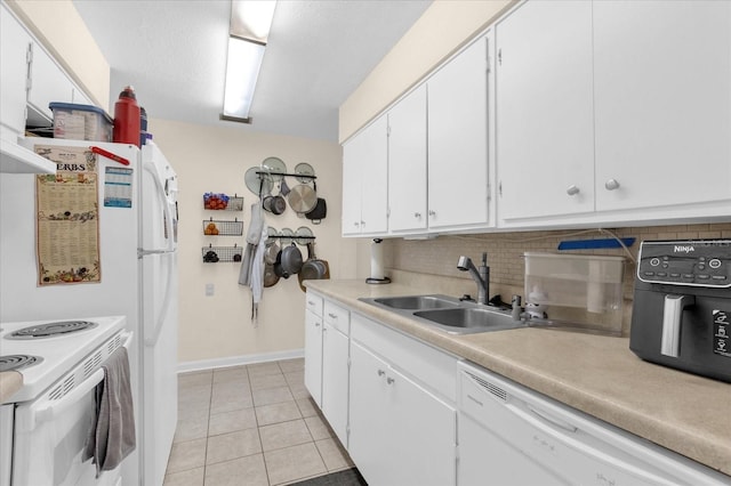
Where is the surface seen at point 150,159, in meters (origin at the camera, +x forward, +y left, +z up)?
(1.65, 1.03, 0.40)

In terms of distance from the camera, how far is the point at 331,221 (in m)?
4.11

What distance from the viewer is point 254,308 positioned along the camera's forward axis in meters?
3.76

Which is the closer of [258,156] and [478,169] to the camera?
[478,169]

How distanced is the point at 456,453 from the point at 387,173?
1.71 metres

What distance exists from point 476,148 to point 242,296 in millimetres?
3025

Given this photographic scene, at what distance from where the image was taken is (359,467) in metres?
1.81

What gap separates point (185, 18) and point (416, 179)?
5.20 ft

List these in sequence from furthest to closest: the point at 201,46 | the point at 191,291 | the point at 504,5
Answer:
the point at 191,291 > the point at 201,46 > the point at 504,5

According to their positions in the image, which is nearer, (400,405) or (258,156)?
(400,405)

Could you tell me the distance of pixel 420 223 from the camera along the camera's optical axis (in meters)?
1.98

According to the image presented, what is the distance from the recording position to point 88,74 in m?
2.08

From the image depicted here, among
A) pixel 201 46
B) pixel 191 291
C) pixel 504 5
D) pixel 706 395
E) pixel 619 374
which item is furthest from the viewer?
pixel 191 291

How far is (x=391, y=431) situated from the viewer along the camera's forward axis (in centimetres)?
150

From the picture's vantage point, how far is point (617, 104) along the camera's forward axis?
1.01 m

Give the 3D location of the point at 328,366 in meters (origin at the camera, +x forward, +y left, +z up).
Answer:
(2.32, 0.25, -0.84)

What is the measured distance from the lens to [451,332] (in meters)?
1.20

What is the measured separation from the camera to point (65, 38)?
5.83 ft

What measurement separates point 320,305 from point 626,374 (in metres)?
1.96

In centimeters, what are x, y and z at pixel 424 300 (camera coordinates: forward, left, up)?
(216, -37, -36)

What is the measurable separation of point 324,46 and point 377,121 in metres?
0.59

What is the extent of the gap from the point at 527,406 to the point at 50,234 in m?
1.87

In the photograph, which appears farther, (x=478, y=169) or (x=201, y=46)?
(x=201, y=46)
